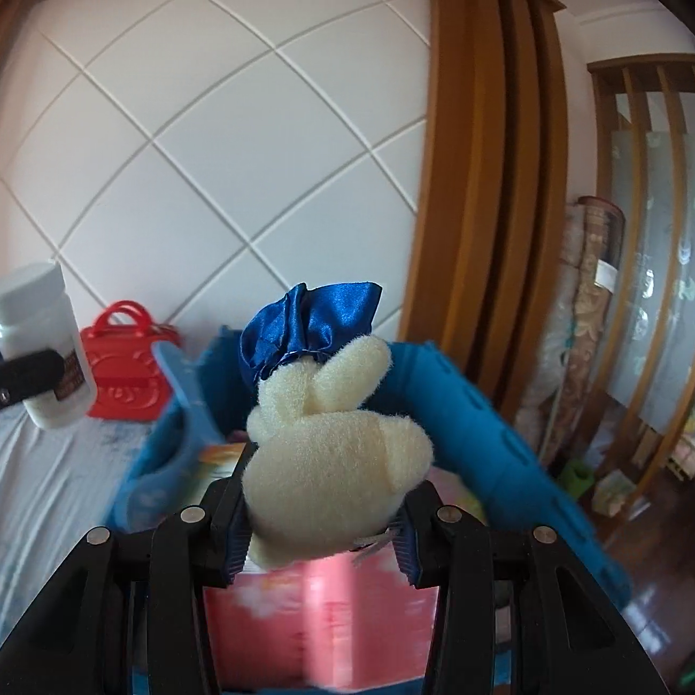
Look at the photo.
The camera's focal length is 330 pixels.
What's the actual width across the cream plush toy, in cm?
Maybe 4.9 cm.
How much distance separates the camera from the red case, in cm?
That's 70.5 cm.
In this picture, how far from the camera is the cream plush toy, in cm?
It's about 8.0 cm away.
